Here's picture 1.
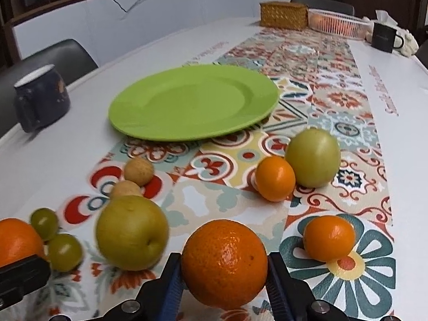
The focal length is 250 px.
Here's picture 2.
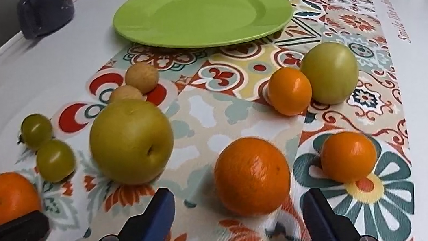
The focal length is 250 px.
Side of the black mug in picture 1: right.
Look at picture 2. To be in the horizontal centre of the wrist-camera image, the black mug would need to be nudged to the right.
